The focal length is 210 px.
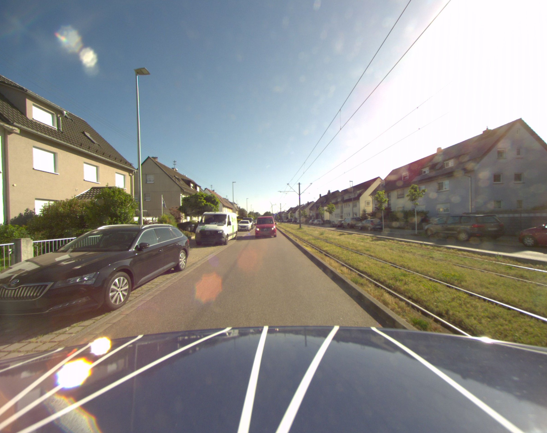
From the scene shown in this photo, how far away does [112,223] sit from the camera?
27.3 ft

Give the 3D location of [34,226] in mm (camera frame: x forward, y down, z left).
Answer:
(9540, 461, 11414)

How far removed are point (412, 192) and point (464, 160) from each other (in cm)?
1353

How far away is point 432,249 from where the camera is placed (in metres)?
10.7

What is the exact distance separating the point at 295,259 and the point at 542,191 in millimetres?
32502

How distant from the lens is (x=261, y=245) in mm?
13639

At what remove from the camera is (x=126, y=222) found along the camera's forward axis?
8836 millimetres

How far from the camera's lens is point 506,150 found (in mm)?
23857

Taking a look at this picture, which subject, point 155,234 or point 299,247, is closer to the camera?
point 155,234

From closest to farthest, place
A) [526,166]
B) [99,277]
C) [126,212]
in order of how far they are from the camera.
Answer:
1. [99,277]
2. [126,212]
3. [526,166]

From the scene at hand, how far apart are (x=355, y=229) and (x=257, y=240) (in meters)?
21.6

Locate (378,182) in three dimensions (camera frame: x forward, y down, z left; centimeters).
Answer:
(5213, -825, -2559)

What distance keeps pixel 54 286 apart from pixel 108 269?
0.75m

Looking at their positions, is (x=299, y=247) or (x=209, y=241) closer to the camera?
(x=299, y=247)

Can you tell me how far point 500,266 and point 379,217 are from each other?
26.8m

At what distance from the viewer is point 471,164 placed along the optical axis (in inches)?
961

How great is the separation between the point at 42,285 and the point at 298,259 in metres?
7.37

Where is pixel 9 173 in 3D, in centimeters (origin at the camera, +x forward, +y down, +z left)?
(943, -199, 1243)

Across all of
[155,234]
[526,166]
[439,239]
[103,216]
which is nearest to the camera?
[155,234]

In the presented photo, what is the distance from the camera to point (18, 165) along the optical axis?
982 centimetres

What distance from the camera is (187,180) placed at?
3567 cm

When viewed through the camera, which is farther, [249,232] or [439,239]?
[249,232]

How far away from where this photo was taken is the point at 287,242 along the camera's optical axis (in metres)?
15.0
